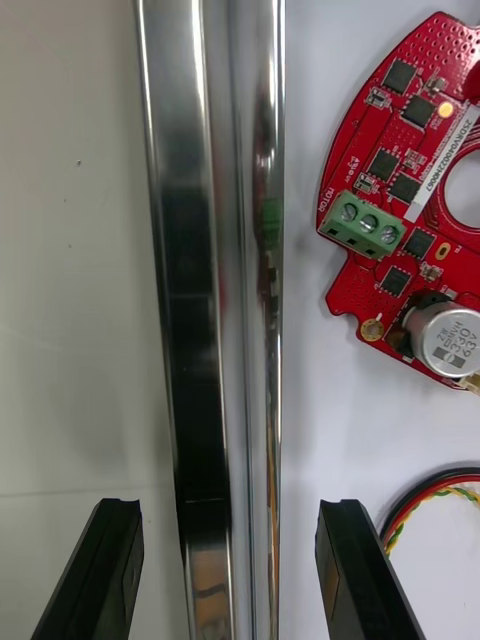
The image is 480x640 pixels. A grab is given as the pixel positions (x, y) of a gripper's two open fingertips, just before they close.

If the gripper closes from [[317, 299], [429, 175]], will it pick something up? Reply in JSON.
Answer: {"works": true}

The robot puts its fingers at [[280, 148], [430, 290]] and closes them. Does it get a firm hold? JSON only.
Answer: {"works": false, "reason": "blocked"}

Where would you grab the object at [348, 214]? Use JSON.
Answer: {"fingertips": [[319, 286], [392, 162]]}

